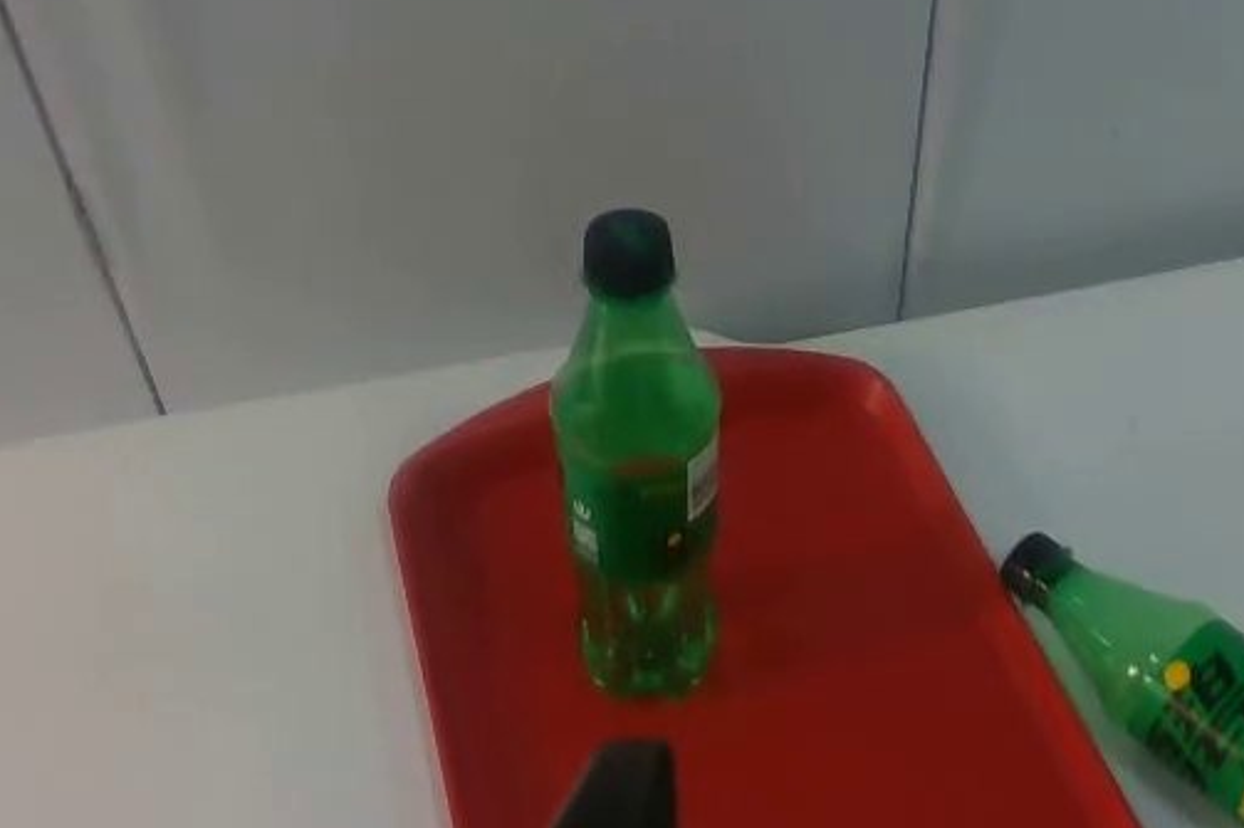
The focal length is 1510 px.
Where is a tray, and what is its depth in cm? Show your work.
Position in the image: (906, 792)
Edges: (441, 771), (1040, 649)
Size in the image = √((1040 − 441)² + (771 − 649)²) = 611 px
Real size ≈ 25.6 cm
Depth = focal length × real size ÷ size in the image = 1510 × 25.6 ÷ 611 = 63.3 cm
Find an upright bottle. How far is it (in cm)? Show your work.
Position in the image: (639, 470)
Edges: (557, 454), (718, 454)
Size in the image = 718 − 557 = 161 px
Real size ≈ 5.7 cm
Depth = focal length × real size ÷ size in the image = 1510 × 5.7 ÷ 161 = 53.5 cm
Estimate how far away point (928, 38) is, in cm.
72.3
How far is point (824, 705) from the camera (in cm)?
64.2
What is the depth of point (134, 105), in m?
0.633
